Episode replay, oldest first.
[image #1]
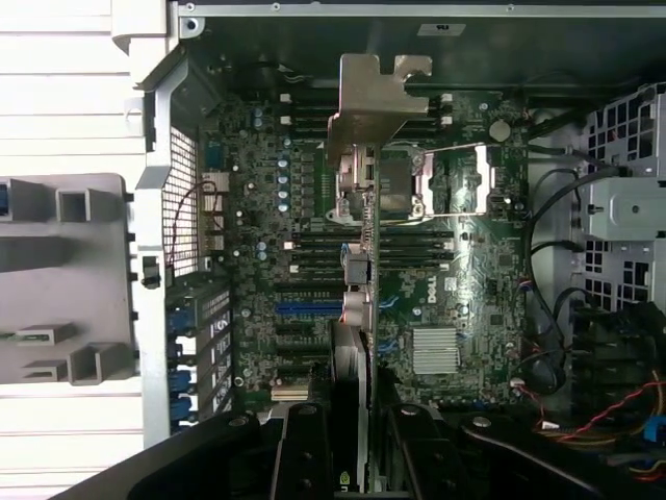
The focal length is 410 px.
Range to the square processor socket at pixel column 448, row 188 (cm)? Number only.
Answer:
39.1
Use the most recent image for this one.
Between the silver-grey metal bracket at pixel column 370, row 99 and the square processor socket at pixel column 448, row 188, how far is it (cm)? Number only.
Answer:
29.9
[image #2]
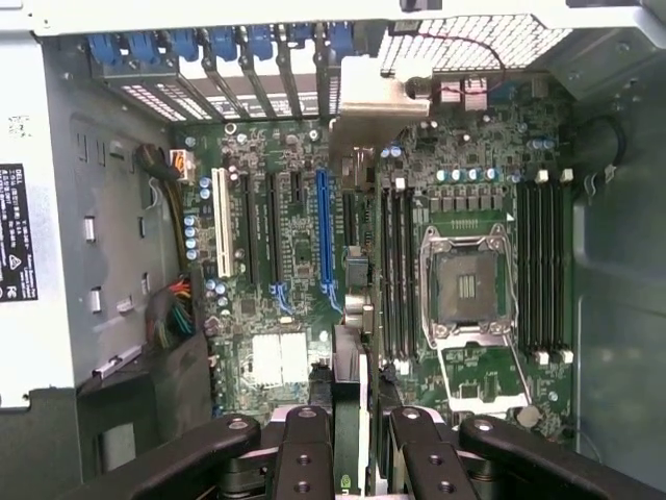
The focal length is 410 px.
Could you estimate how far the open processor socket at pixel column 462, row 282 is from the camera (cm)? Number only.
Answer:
34.0
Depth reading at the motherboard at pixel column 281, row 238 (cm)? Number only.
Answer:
33.7
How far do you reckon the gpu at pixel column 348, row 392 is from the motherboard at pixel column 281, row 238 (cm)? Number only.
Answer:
21.9
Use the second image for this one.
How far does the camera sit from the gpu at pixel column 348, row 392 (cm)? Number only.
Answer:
13.1
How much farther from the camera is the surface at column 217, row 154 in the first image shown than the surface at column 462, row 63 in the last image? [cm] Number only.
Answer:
10.3
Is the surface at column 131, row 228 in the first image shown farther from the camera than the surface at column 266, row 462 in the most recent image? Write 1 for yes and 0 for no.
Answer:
1
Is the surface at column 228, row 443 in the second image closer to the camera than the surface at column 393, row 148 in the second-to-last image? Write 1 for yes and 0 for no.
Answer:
1
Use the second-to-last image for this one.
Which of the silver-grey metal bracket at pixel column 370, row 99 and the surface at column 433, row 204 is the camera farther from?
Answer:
surface at column 433, row 204
